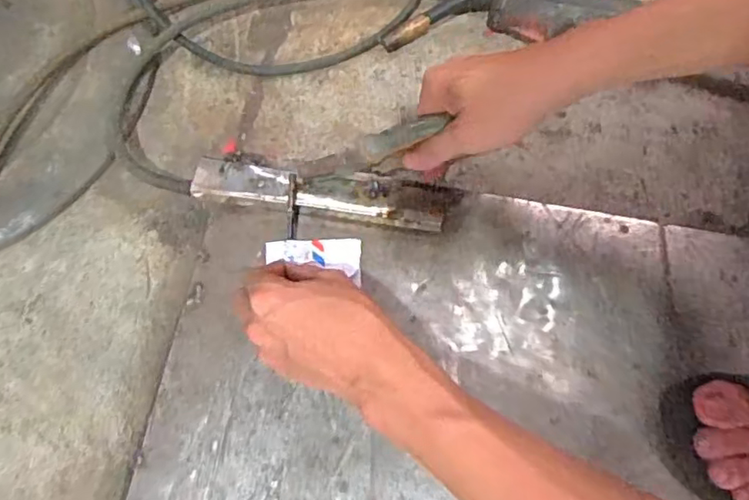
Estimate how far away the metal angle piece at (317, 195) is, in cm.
49.6
